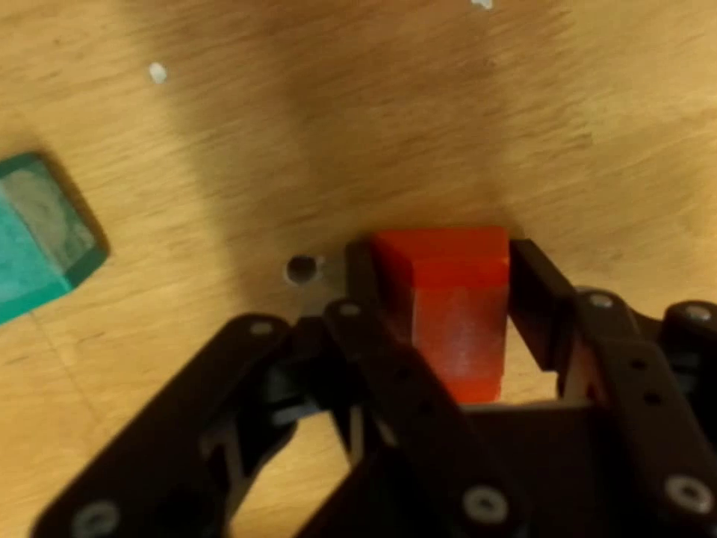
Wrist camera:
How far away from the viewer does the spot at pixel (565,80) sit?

Somewhere near 15.0 centimeters.

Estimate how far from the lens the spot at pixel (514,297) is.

15.3 centimeters from the camera.

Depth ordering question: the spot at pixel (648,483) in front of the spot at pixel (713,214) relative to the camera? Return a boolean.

True

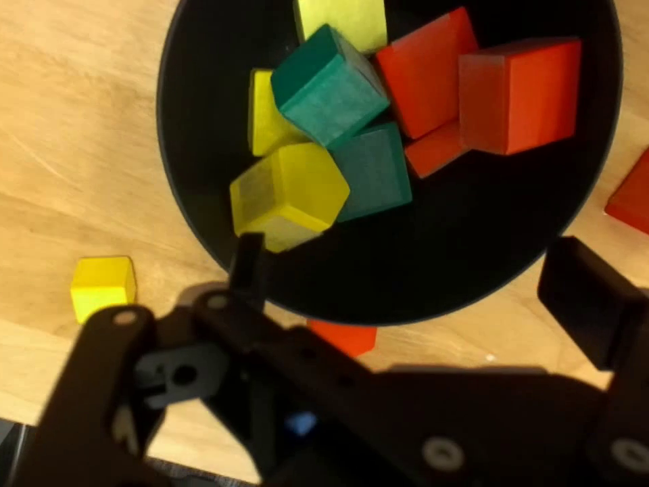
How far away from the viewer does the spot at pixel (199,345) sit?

Somewhere near 10.4 centimeters.

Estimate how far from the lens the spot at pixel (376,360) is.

30.6 centimeters from the camera.

